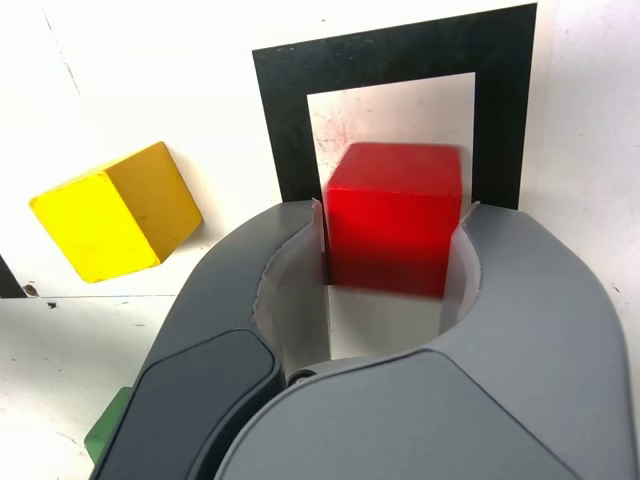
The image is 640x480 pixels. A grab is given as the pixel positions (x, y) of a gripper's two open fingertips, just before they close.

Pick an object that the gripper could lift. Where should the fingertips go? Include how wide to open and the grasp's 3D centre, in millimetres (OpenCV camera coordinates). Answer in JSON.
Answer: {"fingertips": [[63, 178], [215, 224]], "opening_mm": 72, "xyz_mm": [-79, -17, 172]}

